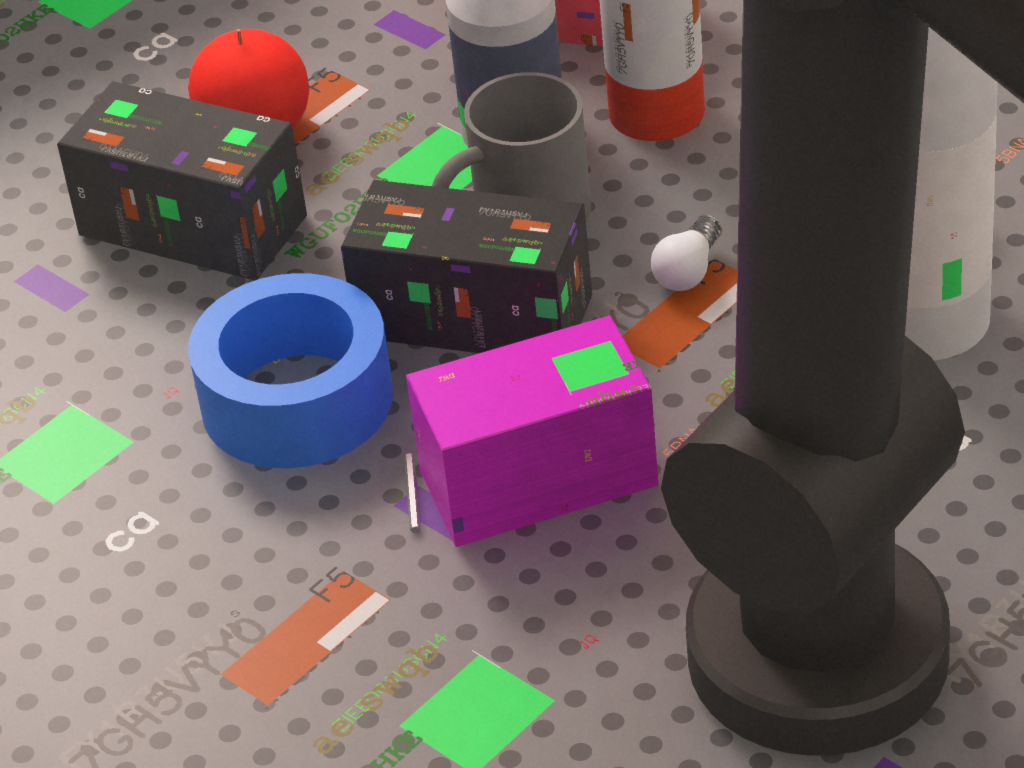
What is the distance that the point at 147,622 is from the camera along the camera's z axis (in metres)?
1.59

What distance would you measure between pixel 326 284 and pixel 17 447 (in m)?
0.20

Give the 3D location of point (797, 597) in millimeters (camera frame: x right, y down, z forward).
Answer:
(134, 100, 1411)

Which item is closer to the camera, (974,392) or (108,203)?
(974,392)

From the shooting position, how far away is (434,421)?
1575mm

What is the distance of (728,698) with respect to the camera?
1.48m

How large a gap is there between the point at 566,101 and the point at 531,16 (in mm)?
55

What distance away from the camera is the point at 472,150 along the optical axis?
174.9 centimetres

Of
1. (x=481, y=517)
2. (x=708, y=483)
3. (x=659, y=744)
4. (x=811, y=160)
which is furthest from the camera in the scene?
(x=481, y=517)

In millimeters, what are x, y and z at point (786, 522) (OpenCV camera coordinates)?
(126, 64, 1381)

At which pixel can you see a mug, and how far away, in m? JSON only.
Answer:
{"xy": [524, 140], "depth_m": 1.816}

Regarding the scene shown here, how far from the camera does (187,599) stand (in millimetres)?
1598

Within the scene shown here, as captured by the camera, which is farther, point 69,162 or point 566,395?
point 69,162

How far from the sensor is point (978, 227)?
1.63 m

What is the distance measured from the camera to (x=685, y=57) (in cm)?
181.5

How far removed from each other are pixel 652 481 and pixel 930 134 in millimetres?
239

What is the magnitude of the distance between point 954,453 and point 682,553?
0.20 metres

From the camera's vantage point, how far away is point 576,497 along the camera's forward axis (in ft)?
5.30
